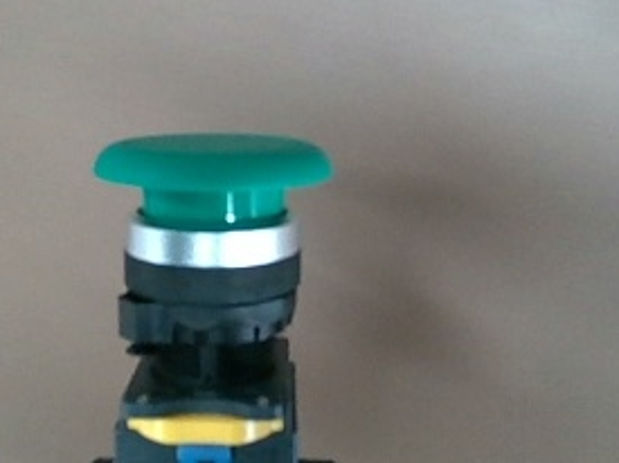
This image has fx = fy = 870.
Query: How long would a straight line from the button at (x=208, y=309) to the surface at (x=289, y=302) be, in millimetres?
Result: ~15 mm
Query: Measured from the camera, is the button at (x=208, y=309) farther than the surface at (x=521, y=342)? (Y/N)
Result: N
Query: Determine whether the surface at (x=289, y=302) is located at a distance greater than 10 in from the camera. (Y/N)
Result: N
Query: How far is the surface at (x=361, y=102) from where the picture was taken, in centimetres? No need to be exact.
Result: ~28 cm
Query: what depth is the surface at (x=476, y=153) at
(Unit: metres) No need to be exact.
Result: ~0.28 m
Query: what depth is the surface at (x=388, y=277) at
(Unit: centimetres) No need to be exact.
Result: ~29 cm
